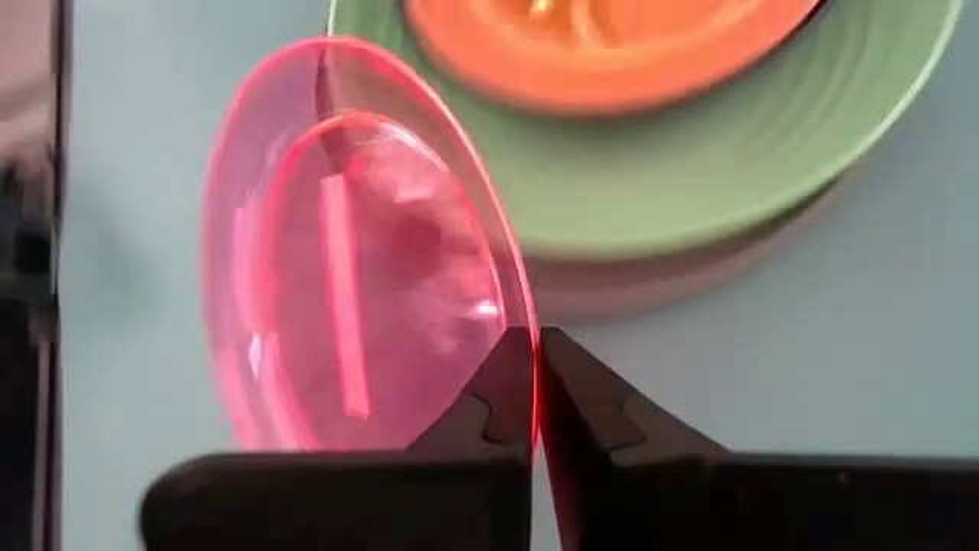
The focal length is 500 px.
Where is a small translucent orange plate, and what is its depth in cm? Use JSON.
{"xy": [566, 55], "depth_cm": 21.0}
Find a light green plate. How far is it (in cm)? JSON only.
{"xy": [637, 185], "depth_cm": 20.6}
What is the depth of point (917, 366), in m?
0.18
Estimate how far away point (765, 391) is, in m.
0.19
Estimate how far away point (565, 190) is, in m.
0.21
